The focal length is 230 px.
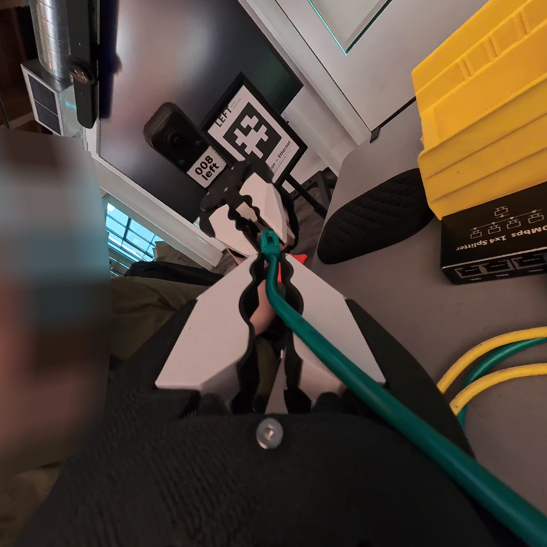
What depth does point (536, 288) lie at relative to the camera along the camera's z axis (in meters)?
0.16

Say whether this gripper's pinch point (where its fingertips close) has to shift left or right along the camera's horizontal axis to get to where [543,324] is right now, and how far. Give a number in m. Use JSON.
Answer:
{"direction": "right", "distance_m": 0.176}

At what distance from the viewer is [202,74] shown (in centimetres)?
122.8

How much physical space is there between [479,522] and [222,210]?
228 millimetres

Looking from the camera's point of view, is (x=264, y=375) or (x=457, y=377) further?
(x=264, y=375)

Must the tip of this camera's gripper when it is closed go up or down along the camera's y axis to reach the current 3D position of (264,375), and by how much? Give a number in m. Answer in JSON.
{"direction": "down", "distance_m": 0.204}

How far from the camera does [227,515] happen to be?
0.131 ft

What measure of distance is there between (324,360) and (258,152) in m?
0.84

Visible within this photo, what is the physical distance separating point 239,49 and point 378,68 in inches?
64.78

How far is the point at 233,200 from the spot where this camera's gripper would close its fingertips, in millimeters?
114

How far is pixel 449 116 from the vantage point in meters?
0.31

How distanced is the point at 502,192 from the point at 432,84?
0.20m

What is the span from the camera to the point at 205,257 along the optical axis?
5.00 metres

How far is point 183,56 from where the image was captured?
118.9 centimetres

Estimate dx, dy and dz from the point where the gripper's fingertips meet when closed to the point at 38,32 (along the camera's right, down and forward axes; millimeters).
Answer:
(-2082, -2125, 1882)

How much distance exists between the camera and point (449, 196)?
203 mm

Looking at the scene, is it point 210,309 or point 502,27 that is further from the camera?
point 502,27

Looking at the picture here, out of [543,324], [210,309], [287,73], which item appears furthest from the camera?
[287,73]

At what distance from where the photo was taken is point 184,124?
0.22 m

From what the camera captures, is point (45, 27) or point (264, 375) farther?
point (45, 27)

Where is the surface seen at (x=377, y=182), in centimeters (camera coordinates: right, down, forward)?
(18.5, -16.2, 40.6)

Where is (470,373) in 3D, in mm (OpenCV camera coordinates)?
(135, 69, 158)

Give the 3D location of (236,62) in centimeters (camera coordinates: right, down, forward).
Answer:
(-18.0, -103.8, 112.8)

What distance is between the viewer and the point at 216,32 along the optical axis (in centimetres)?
106.8

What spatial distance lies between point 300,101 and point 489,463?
2.74m

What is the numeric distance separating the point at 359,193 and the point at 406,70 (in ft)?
8.06

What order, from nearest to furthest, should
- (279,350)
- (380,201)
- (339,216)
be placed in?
(380,201)
(339,216)
(279,350)
